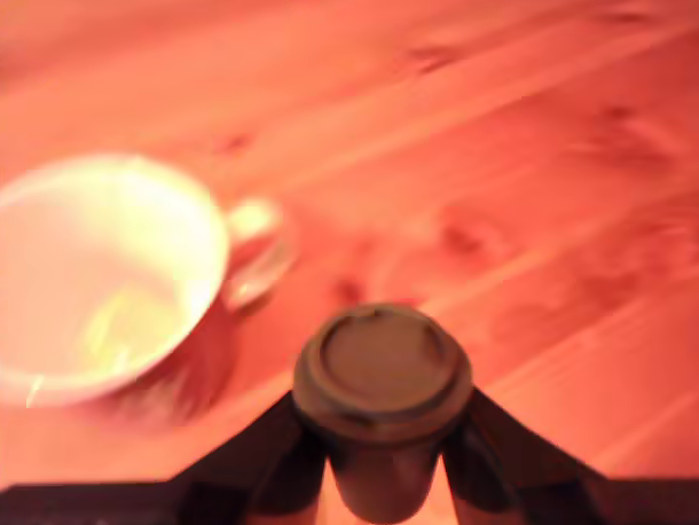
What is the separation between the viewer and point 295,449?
0.091 m

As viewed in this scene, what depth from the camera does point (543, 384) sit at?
232 mm

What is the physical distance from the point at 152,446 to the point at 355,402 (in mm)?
151

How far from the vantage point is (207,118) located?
1.000 feet

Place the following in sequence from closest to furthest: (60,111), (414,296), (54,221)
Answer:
(54,221), (414,296), (60,111)

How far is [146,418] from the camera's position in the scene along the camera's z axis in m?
0.177

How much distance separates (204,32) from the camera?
34.4cm

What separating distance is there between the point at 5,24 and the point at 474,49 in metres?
0.308

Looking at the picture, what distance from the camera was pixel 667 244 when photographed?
275 mm

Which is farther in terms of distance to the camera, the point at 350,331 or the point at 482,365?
the point at 482,365

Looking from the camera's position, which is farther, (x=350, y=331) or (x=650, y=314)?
(x=650, y=314)

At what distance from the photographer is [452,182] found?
0.951 ft

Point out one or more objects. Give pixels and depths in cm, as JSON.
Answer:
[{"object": "coffee cup", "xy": [99, 273], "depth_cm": 21.3}, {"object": "dark brown coffee capsule", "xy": [382, 382], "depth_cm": 9.6}]

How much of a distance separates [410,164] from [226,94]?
0.120 m

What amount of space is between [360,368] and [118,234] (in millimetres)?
141

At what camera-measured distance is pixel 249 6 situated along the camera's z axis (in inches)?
14.21

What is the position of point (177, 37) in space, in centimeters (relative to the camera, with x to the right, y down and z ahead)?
(-11.2, -14.6, 34.1)

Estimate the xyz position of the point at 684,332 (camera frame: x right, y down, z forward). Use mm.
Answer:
(163, 34, 249)
